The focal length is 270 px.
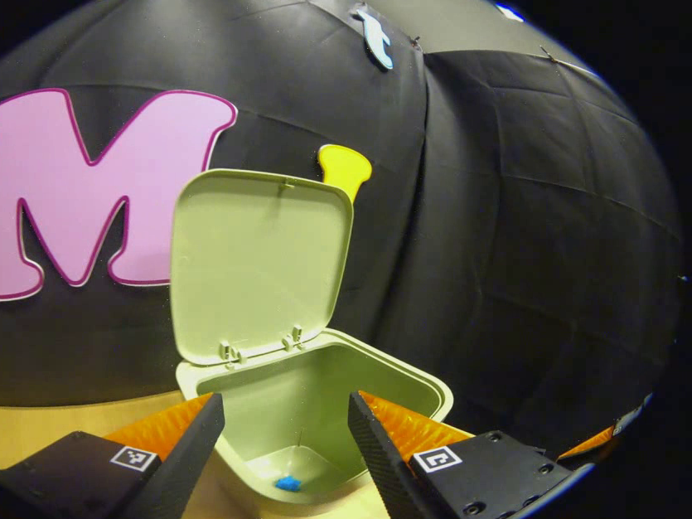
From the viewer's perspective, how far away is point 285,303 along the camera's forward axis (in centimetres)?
27.0

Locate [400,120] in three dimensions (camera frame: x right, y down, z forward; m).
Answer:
(0.186, -0.461, 0.677)

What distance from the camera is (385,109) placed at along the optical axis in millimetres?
607

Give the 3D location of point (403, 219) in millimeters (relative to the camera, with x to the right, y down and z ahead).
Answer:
(180, -140, 799)

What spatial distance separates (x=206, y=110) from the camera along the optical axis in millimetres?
272

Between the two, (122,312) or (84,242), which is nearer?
(84,242)

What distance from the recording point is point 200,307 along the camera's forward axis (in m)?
0.196

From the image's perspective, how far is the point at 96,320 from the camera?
0.726ft

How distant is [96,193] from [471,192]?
885mm

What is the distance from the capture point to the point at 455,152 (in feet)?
2.510

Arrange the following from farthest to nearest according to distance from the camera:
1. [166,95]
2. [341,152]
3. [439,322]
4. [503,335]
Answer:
[439,322] > [503,335] > [341,152] > [166,95]

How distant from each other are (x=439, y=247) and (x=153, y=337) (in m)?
0.782

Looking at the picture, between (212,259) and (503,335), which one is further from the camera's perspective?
(503,335)

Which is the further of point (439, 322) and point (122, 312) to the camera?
point (439, 322)

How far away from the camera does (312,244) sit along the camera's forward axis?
282 millimetres

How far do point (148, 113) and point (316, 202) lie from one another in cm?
25.1

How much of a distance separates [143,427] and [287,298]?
20.9cm

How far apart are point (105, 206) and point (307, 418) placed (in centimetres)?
46.2

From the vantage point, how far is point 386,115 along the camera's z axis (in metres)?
0.614

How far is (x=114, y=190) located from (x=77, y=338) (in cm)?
23.4

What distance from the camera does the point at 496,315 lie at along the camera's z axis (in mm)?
671

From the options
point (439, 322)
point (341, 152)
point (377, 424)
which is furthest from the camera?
point (439, 322)

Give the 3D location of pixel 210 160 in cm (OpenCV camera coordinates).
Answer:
(-17.4, -15.9, 30.3)
